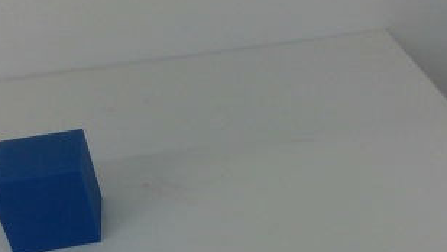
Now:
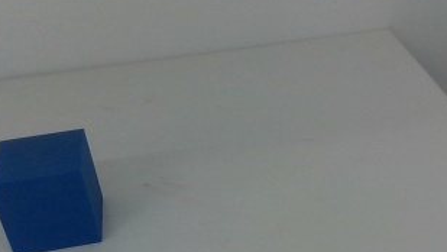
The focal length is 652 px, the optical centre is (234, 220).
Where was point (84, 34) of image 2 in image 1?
[83, 34]
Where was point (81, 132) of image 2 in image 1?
[80, 132]
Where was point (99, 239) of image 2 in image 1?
[98, 239]
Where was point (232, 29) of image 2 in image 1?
[231, 30]
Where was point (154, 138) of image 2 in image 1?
[153, 138]
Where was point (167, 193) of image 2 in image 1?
[166, 193]
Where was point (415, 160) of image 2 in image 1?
[414, 160]
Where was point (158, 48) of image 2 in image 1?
[157, 49]
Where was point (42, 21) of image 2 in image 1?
[41, 21]
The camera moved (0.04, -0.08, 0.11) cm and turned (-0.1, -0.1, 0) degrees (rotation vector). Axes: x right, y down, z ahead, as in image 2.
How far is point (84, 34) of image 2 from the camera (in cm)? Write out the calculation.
Same point in image 1: (83, 34)
Lens distortion: small
Without the rotation = (83, 34) rotated by (0.1, 0.1, 0) degrees = (84, 33)
Parallax in y = 33 - 34 = -1 px, too small to triangulate
Estimated depth ≈ 60.1 cm
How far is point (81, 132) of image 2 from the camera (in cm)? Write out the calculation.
Same point in image 1: (80, 132)
Lens distortion: small
Without the rotation = (80, 132) rotated by (0.1, 0.1, 0) degrees = (81, 131)
Parallax in y = 131 - 132 = -1 px, too small to triangulate
Estimated depth ≈ 39.5 cm
